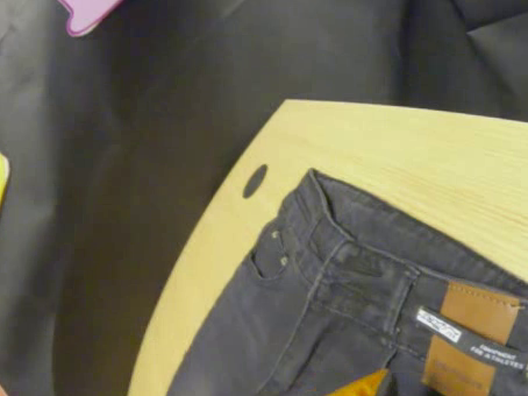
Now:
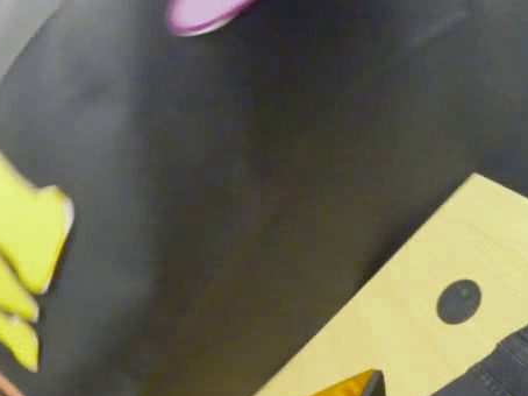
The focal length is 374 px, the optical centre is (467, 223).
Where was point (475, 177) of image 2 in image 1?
[288, 101]
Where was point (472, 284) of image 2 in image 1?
[262, 167]
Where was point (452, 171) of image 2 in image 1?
[267, 98]
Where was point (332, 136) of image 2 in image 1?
[168, 87]
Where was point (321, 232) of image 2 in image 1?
[169, 159]
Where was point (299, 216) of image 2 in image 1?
[152, 147]
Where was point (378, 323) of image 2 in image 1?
[212, 220]
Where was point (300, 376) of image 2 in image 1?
[171, 287]
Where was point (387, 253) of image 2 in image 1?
[222, 173]
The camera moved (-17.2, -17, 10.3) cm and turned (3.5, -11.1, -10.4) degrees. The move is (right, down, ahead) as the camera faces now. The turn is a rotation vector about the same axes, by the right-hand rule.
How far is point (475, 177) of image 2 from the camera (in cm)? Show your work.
Same point in image 1: (288, 101)
Lens distortion: too large to triangulate
Estimated depth ≈ 51.2 cm
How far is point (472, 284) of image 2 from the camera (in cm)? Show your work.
Same point in image 1: (262, 167)
Lens distortion: too large to triangulate
Estimated depth ≈ 38.8 cm
